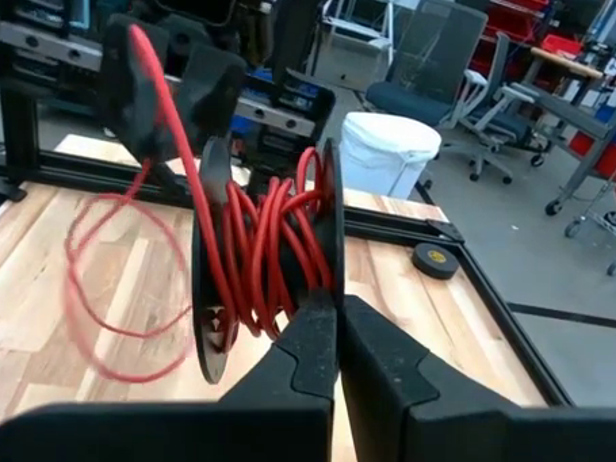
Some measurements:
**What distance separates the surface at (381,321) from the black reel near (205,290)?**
5 centimeters

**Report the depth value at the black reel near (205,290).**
11 centimeters

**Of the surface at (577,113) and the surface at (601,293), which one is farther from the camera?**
the surface at (577,113)

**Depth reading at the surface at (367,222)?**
79 centimeters

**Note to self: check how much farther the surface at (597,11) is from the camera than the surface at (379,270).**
317 centimeters

